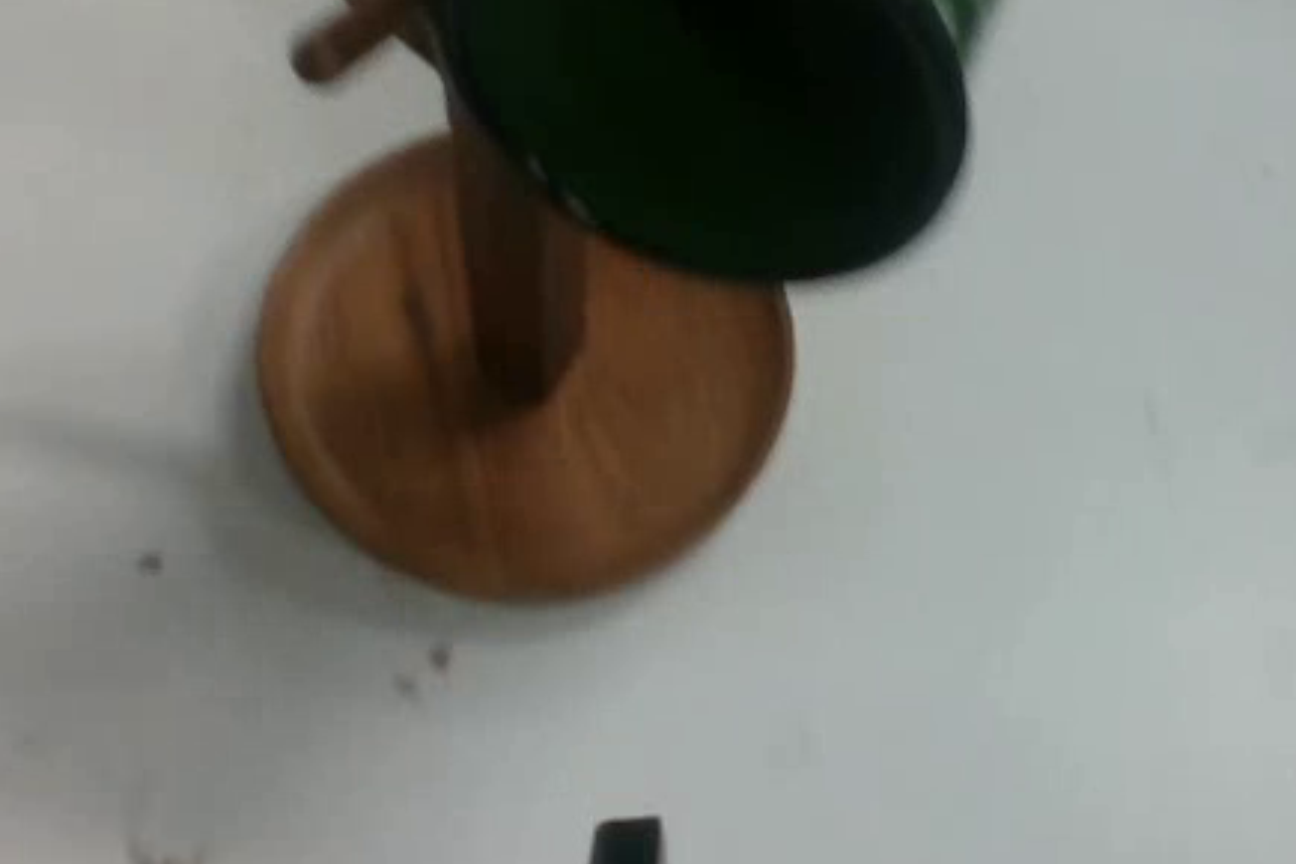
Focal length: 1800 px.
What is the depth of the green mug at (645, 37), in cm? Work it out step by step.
Real size ≈ 8.9 cm
Opposite edges: (439, 37), (975, 37)
Apparent size = 975 − 439 = 536 px
Distance from the camera = focal length × real size ÷ apparent size = 1800 × 8.9 ÷ 536 = 29.9 cm
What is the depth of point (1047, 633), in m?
0.51
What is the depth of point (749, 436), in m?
0.51
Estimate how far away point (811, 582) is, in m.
0.51
